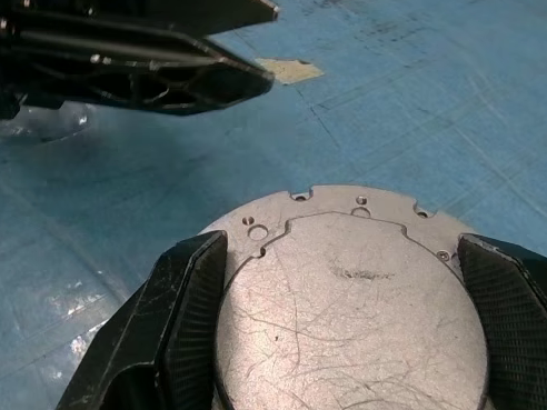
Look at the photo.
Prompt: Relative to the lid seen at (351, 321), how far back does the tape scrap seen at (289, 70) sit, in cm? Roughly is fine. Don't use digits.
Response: Thirteen centimetres

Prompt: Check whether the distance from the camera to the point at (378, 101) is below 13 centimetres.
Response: No

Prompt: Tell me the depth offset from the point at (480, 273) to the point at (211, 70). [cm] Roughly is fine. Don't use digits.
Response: Three centimetres

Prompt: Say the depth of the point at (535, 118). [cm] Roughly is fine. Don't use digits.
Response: Twenty centimetres

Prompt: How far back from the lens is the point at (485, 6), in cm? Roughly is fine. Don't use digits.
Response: Twenty-six centimetres

